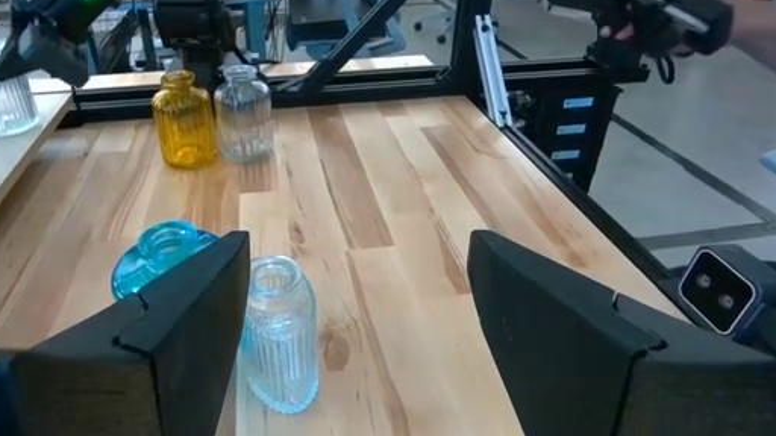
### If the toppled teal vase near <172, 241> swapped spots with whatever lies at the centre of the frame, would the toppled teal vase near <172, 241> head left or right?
right

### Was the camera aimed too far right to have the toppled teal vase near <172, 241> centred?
yes

